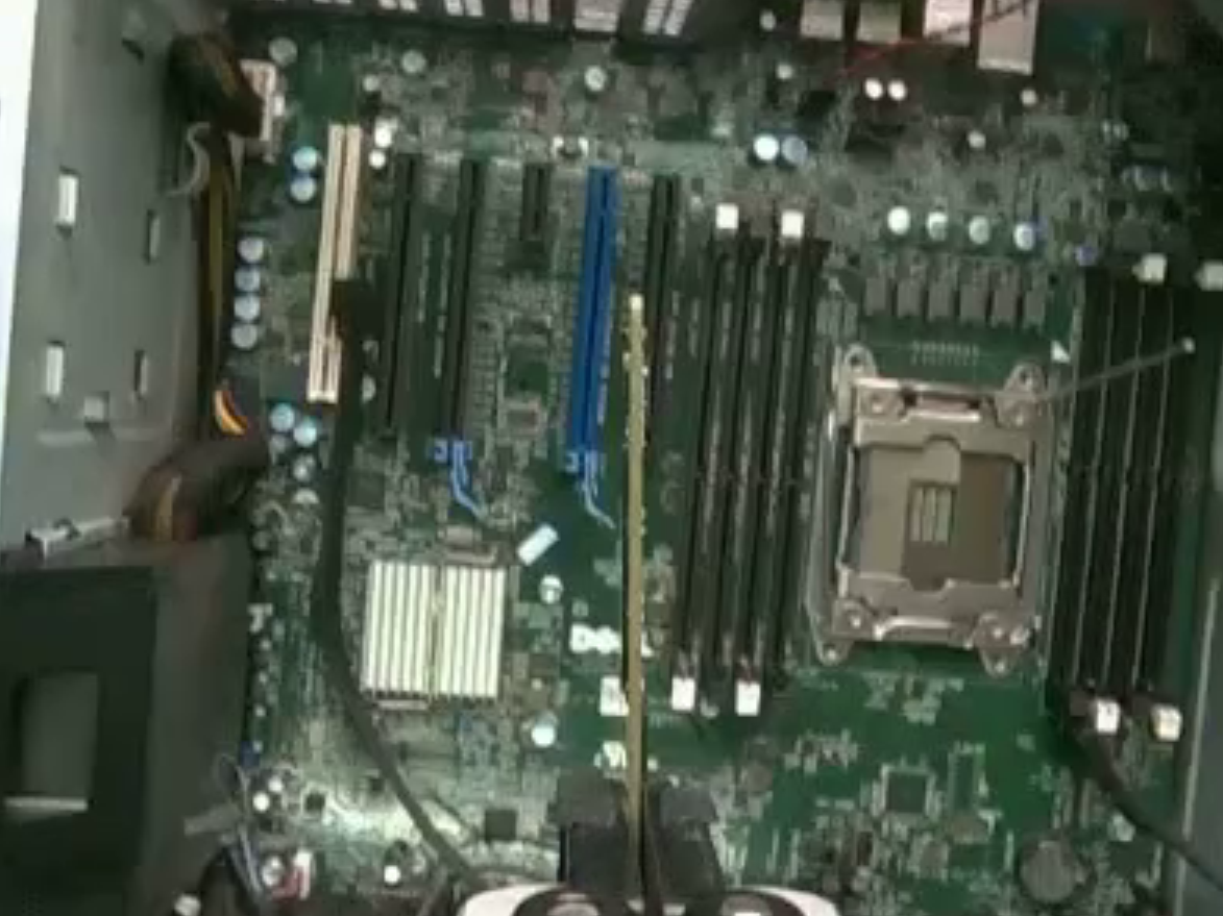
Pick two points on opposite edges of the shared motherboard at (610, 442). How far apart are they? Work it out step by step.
Actual span ≈ 30.8 cm
Endpoints: (266, 419), (1199, 483)
Apparent span = sqrt((1199 - 266)^2 + (483 - 419)^2) = 935 px
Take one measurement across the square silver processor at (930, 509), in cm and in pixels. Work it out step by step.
Actual span ≈ 8.4 cm
Endpoints: (918, 642), (943, 386)
Apparent span = sqrt((943 - 918)^2 + (642 - 386)^2) = 257 px
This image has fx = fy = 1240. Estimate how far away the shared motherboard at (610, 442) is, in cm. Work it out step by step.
Distance = focal length * actual span / apparent span = 1240 * 30.8 / 935 = 40.8 cm
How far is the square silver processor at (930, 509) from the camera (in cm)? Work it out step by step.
Distance = focal length * actual span / apparent span = 1240 * 8.4 / 257 = 40.5 cm
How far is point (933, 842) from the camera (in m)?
0.41
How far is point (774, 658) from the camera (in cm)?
40.3
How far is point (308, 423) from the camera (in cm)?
39.7
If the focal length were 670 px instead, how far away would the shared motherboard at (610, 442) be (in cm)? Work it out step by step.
Distance = focal length * actual span / apparent span = 670 * 30.8 / 935 = 22.1 cm
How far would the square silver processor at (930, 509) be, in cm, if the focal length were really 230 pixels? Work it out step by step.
Distance = focal length * actual span / apparent span = 230 * 8.4 / 257 = 7.5 cm
